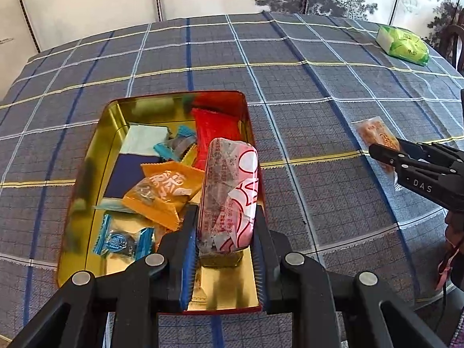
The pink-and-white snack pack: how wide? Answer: 2.4 centimeters
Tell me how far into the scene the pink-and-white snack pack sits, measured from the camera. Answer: 10.5 centimeters
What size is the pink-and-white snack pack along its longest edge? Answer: 5.3 centimeters
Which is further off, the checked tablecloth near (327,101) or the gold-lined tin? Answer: the checked tablecloth
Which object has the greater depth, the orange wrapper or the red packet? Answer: the red packet
